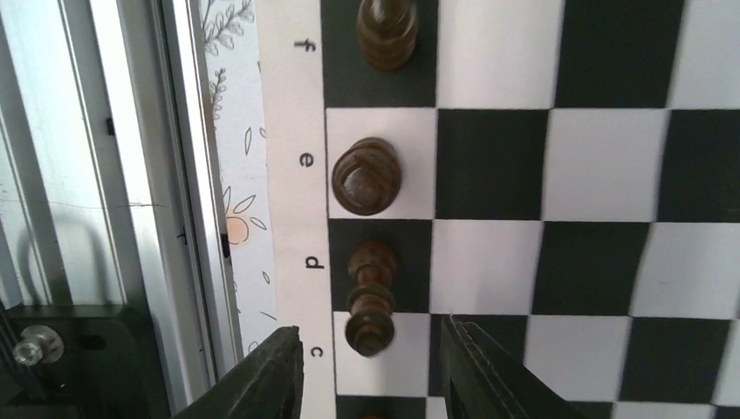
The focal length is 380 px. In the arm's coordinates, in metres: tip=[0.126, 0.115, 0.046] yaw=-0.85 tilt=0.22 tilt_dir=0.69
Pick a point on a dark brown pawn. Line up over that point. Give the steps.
Dark brown pawn: pixel (373, 262)
Spot straight below the gripper: (379, 346)
Gap right in the picture ≈ -0.001 m
Gap up in the picture ≈ 0.012 m
Picture right, in the arm's axes = (cos(yaw), sin(yaw)) = (cos(-0.85), sin(-0.85)) = (0.660, -0.751)
Picture up, in the arm's axes = (-sin(yaw), cos(yaw)) = (0.751, 0.660)
Move = gap right · picture right + gap up · picture up = -0.001 · (0.660, -0.751) + 0.012 · (0.751, 0.660) = (0.008, 0.009) m
New position = tip + move = (0.126, 0.115) + (0.008, 0.009) = (0.134, 0.124) m
Distance to move = √(0.008² + 0.009²) = 0.012 m
Lined up before moving (within 0.02 m)? 0.012 < 0.02, so yes
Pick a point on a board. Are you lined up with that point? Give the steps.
Board: pixel (556, 113)
Spot straight below the gripper: (379, 346)
Gap right in the picture ≈ 0.058 m
Gap up in the picture ≈ 0.058 m
Picture right, in the arm's axes = (cos(yaw), sin(yaw)) = (cos(-0.85), sin(-0.85)) = (0.660, -0.751)
Picture up, in the arm's axes = (-sin(yaw), cos(yaw)) = (0.751, 0.660)
Move = gap right · picture right + gap up · picture up = 0.058 · (0.660, -0.751) + 0.058 · (0.751, 0.660) = (0.082, -0.005) m
New position = tip + move = (0.126, 0.115) + (0.082, -0.005) = (0.208, 0.110) m
Distance to move = √(0.082² + (-0.005)²) = 0.082 m
Lined up (within 0.02 m)? 0.082 ≥ 0.02, so no
